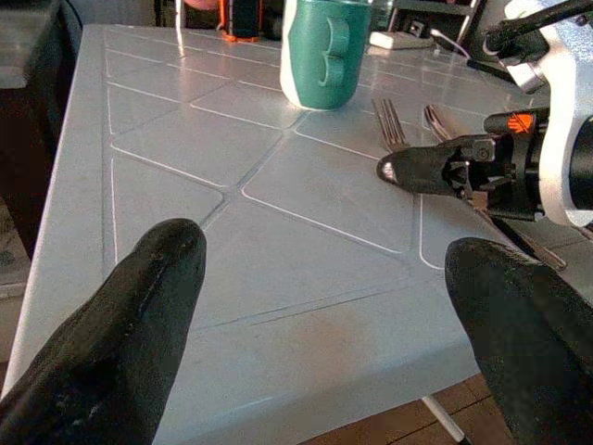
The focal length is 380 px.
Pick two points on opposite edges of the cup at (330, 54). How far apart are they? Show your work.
Actual size ≈ 7.4 cm
Opposite edges: (281, 52), (362, 56)
Size in the image = √((362 - 281)² + (56 - 52)²) = 81 px
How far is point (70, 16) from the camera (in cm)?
86.6
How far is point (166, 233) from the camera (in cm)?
8.9
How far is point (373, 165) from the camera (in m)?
0.27
